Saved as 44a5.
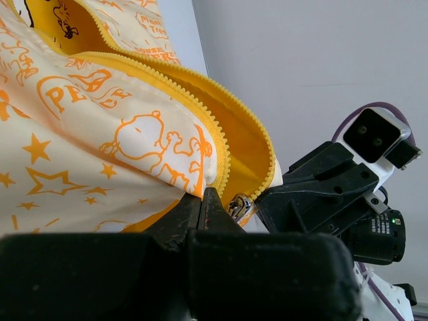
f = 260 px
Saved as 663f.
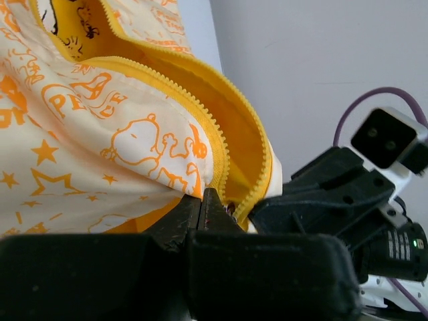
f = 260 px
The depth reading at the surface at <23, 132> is 12.1 cm.
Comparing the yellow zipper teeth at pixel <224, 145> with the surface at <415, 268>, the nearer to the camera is the yellow zipper teeth at pixel <224, 145>.
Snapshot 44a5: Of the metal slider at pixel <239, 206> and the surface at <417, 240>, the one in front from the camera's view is the metal slider at pixel <239, 206>.
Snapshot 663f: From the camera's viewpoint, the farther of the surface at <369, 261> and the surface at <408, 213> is the surface at <408, 213>.
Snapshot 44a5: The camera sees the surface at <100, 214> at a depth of 13.6 cm.
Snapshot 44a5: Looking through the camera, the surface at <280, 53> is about 65.2 cm away.
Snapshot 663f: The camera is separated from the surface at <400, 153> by 21.7 cm.
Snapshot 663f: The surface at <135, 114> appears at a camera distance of 12.8 cm.
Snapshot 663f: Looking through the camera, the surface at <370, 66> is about 56.7 cm away.
